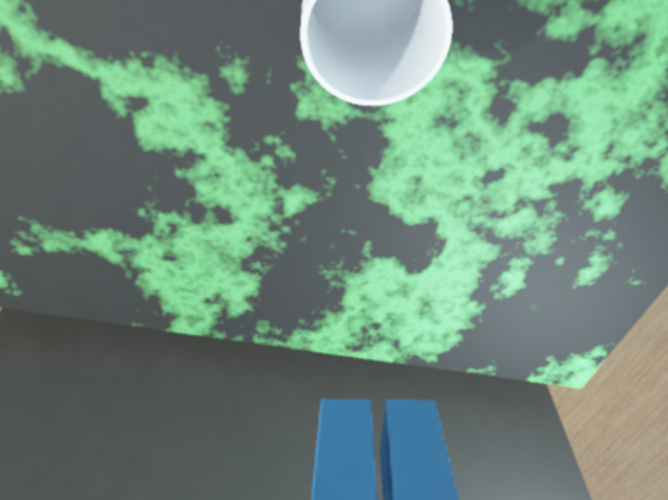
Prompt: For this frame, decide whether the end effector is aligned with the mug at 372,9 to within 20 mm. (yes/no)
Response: No.

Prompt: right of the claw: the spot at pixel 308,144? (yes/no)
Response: No.

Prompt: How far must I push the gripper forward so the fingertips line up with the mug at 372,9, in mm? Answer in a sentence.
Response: The approach depth from the fingertips to the mug at 372,9 is about 363 mm.

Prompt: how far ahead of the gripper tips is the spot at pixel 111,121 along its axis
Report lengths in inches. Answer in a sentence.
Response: Along the tool axis, the spot at pixel 111,121 sits beyond the tool tip by 14.2 in.

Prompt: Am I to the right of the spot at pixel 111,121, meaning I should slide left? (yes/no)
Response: Yes.

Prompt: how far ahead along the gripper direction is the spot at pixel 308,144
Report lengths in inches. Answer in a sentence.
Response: The spot at pixel 308,144 lies ahead of the gripper tips, along the gripper axis, by 14.4 in.

